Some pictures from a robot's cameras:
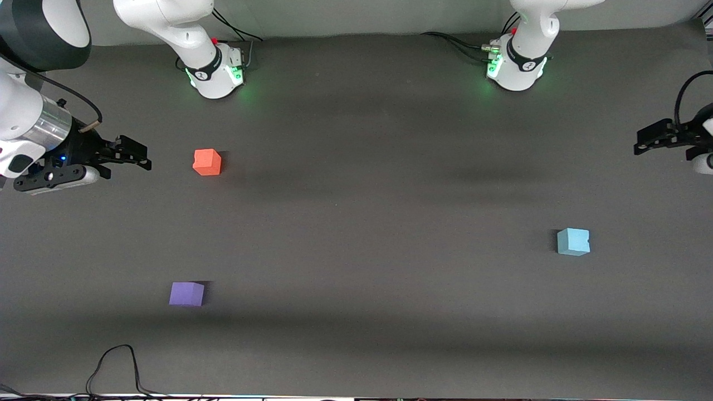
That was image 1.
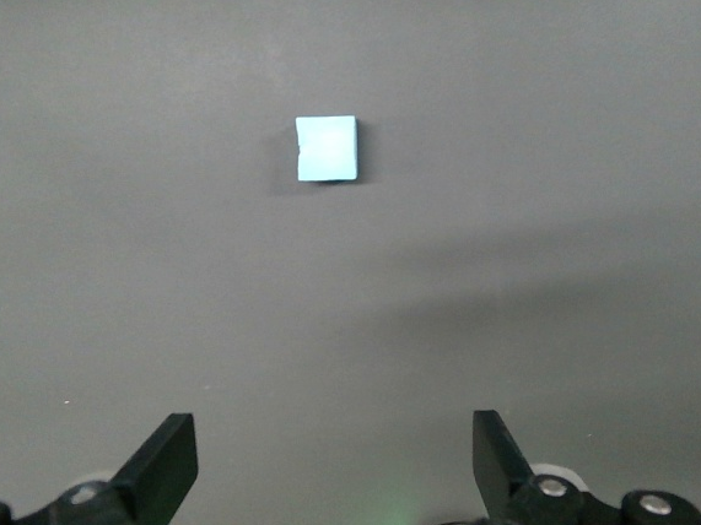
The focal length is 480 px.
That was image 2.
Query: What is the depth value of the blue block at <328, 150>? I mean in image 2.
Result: about 48.3 cm
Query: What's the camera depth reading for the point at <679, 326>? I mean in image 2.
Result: about 57.1 cm
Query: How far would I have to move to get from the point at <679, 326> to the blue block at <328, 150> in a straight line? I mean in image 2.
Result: about 47.9 cm
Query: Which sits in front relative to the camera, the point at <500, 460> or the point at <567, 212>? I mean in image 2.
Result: the point at <500, 460>
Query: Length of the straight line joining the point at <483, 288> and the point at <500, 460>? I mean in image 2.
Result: about 46.3 cm
